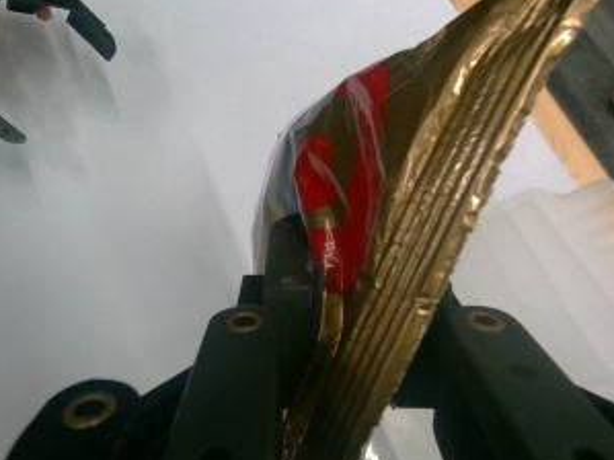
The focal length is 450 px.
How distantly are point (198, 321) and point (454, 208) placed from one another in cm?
27.5

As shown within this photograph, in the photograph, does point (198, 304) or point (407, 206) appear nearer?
point (407, 206)

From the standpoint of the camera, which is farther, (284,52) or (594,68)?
(594,68)

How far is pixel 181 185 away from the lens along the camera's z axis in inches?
13.67

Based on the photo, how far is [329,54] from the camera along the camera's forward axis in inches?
16.48

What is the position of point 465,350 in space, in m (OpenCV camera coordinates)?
(0.024, 0.018, 0.067)

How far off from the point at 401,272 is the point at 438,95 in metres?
0.03

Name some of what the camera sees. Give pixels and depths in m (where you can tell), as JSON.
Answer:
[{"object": "clear plastic container", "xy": [584, 276]}, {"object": "bag", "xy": [397, 204], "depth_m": 0.066}]

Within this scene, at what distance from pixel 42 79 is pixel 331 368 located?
39.0 cm

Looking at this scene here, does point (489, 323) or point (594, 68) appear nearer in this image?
point (489, 323)

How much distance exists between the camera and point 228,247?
33.6 centimetres

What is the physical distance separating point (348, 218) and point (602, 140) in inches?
58.93

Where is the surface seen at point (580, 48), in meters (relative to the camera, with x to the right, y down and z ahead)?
(0.860, -0.573, 1.405)

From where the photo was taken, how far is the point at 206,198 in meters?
0.35

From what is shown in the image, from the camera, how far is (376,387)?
7.0 centimetres

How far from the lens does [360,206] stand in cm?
7.4

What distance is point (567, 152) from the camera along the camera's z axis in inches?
17.18

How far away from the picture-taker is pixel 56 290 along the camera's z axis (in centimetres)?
30.5
